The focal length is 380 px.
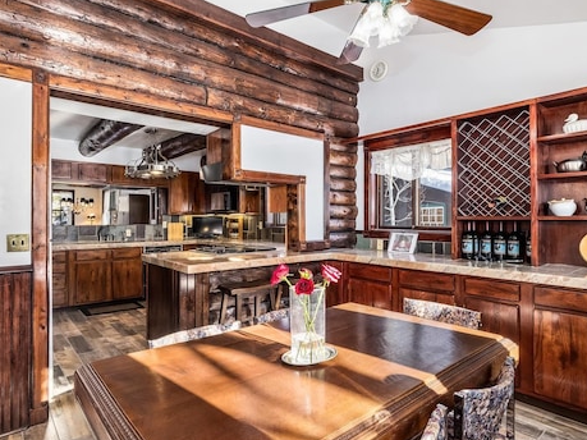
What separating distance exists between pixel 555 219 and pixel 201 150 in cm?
530

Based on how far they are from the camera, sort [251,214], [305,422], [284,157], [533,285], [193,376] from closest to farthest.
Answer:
[305,422], [193,376], [533,285], [284,157], [251,214]

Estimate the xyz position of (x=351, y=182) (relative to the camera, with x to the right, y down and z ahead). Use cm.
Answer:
(75, -50, 499)

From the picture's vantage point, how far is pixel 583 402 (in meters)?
2.60

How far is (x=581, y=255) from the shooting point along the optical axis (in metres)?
3.13

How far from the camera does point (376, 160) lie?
479 centimetres

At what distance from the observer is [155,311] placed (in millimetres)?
3858

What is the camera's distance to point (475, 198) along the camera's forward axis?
147 inches

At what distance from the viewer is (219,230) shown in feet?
25.2

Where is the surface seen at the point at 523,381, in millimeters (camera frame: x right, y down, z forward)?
(1699, 1198, 2885)

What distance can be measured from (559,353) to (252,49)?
3.65 metres

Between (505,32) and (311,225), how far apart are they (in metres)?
2.72

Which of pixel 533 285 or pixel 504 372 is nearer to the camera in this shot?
pixel 504 372

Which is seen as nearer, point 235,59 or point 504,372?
point 504,372

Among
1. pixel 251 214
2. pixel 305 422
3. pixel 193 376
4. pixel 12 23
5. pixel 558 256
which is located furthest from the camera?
pixel 251 214

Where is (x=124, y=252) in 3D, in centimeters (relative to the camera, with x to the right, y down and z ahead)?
(-279, 53, 607)

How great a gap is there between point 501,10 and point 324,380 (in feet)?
11.4

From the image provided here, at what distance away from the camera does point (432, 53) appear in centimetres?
418

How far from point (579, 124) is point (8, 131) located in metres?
4.11

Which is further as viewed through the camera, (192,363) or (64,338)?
(64,338)

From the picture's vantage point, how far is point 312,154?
4.52 metres

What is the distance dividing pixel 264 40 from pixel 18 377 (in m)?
3.51

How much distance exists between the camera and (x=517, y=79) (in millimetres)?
3590
